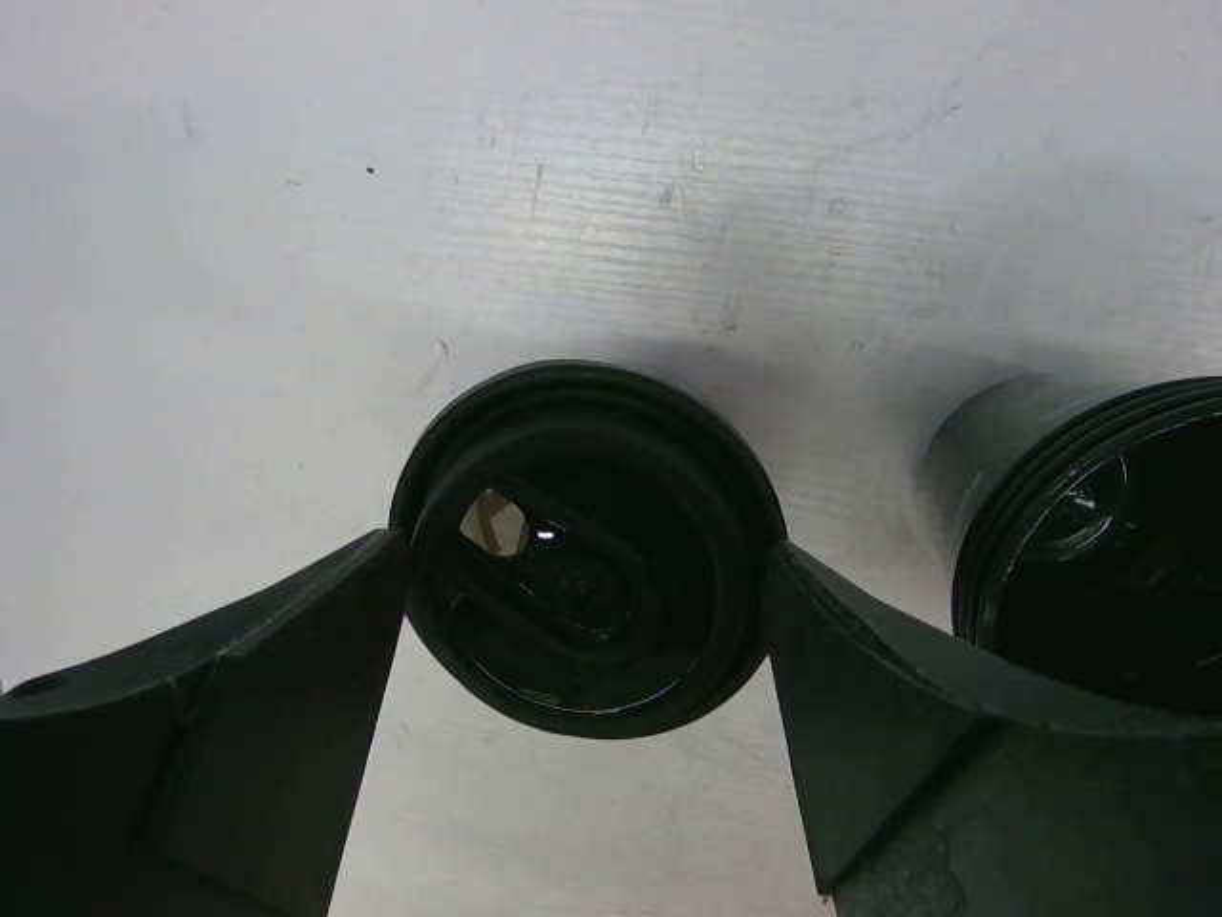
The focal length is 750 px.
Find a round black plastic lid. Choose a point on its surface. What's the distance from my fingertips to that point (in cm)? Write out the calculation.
Where the fingertips would meet: at (581, 553), depth ~ 14.9 cm
Round black plastic lid: at (592, 520), depth ~ 15.5 cm
Ahead = object depth - fingertip depth = 15.5 - 14.9 = 0.6 cm
Right of the fingertips ~ 0.2 cm
Down from the fingertips ~ -0.6 cm
Straight-line distance = sqrt(ahead**2 + right**2 + down**2) = sqrt(0.6**2 + 0.2**2 + (-0.6)**2) = 0.9 cm
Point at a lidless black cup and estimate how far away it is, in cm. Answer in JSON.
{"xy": [1127, 478], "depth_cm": 21.2}
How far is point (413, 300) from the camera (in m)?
0.255
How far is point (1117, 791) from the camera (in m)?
0.048
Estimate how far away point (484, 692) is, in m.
0.171
